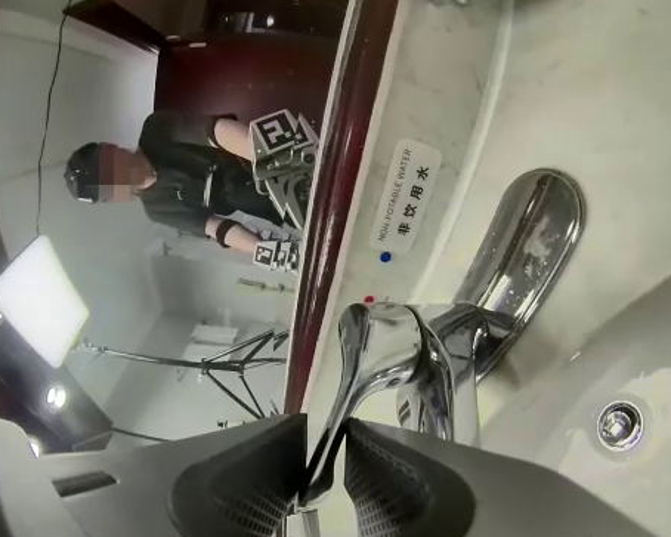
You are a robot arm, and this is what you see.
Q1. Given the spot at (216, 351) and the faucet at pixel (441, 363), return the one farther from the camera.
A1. the spot at (216, 351)

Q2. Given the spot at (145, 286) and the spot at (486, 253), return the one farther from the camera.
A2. the spot at (145, 286)

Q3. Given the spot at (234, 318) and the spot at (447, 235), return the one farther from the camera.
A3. the spot at (234, 318)

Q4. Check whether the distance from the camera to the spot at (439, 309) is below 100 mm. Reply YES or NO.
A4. NO

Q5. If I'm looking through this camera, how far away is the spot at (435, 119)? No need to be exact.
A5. 163 mm

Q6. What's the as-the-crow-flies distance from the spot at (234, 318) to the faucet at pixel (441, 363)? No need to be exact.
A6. 2013 mm

